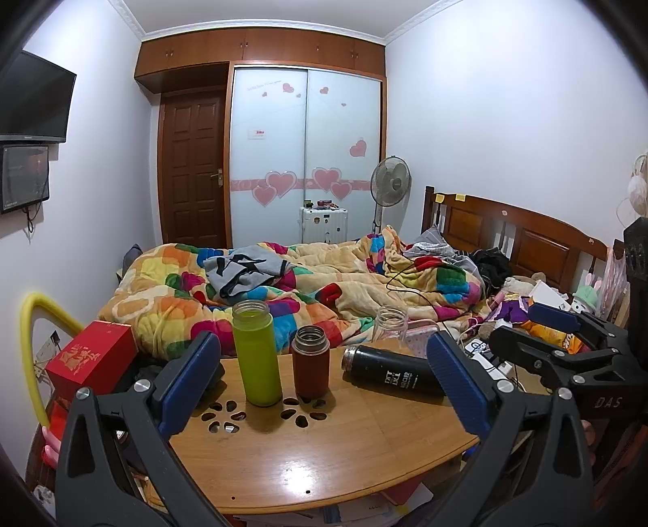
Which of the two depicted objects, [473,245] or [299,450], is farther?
[473,245]

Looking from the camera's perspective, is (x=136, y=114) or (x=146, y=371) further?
(x=136, y=114)

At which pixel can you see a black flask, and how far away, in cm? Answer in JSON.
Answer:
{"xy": [395, 374], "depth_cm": 39.0}

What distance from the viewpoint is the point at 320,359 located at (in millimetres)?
362

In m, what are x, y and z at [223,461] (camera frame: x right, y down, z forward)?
(-0.143, 0.283, 0.247)

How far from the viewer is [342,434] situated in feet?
1.035

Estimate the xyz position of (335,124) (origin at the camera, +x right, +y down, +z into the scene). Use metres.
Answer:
(0.114, -1.328, 2.150)

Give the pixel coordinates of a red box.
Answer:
[91, 357]

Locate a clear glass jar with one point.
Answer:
(389,324)

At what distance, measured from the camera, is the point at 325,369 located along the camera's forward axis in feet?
1.240

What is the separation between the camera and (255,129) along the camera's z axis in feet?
6.540

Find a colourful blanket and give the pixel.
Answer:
[324,279]

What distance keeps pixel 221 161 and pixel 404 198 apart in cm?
200.8

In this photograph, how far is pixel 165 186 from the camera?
238.1 centimetres

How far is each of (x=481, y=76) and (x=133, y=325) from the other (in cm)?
211.3

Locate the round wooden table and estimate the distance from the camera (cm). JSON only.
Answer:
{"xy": [324, 458], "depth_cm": 27.2}

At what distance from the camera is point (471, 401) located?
2.69 inches

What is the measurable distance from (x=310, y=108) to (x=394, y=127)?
838mm

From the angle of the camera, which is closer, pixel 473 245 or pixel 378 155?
pixel 473 245

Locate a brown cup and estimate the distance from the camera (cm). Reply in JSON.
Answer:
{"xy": [310, 361], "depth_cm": 35.7}

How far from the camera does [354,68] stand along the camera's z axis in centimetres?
194.5

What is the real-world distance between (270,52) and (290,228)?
180.9cm

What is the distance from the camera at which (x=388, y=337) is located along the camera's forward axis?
0.462m
